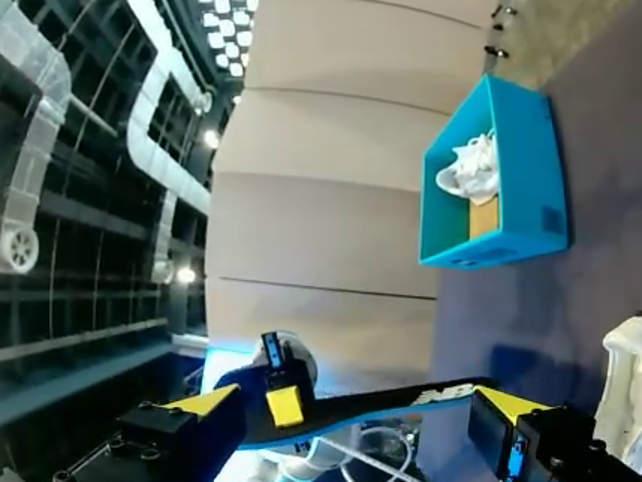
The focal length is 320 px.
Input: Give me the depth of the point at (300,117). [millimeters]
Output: Somewhere near 2061 mm.
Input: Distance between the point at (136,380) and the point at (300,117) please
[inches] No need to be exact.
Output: The distance is about 215 in.
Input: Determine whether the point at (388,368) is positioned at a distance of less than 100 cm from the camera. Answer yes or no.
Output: no
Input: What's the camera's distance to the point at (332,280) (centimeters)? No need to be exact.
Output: I'd say 196 cm.
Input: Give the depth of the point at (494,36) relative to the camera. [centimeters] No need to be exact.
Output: The depth is 184 cm.
